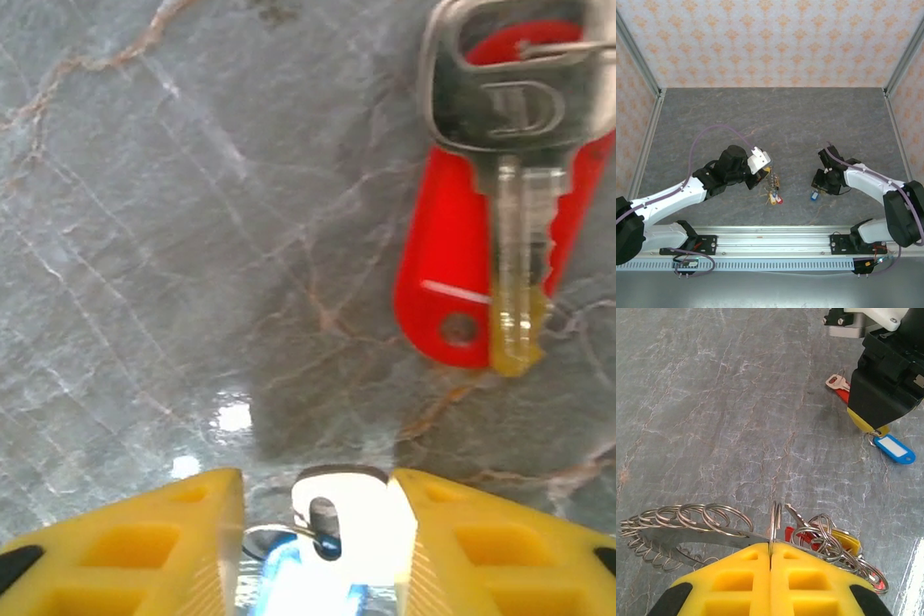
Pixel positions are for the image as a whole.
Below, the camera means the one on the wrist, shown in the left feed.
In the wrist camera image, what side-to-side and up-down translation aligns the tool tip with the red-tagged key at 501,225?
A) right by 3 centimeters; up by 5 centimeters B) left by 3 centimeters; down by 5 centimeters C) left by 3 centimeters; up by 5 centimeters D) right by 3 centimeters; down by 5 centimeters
A)
